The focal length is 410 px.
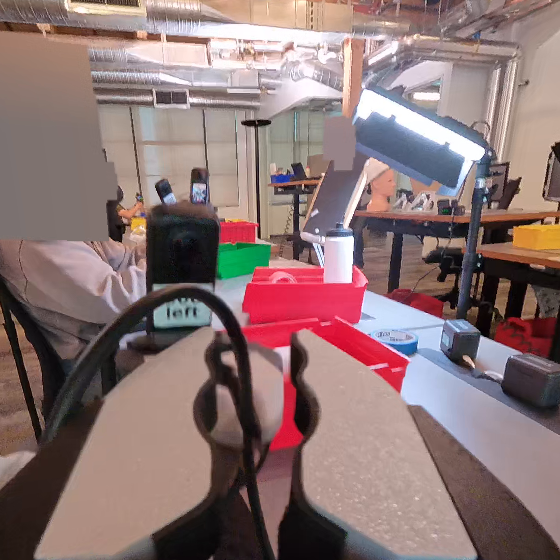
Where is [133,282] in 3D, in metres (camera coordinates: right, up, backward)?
(-0.353, -0.023, -0.977)

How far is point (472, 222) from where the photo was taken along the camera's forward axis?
1.029m

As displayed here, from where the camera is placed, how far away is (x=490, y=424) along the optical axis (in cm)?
55.2

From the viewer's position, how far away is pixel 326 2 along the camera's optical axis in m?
5.298

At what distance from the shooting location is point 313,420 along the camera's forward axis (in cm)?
8.7

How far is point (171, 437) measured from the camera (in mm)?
79

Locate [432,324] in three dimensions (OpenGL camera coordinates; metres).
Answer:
(0.358, -0.125, -0.991)

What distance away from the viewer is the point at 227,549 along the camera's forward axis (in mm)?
309

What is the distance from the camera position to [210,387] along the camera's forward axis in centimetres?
9.9

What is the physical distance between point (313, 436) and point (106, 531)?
0.043 metres

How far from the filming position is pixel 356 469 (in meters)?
0.073

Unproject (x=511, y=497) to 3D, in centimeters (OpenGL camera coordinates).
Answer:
(4.2, -4.0, -7.0)

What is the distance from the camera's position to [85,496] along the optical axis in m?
0.064
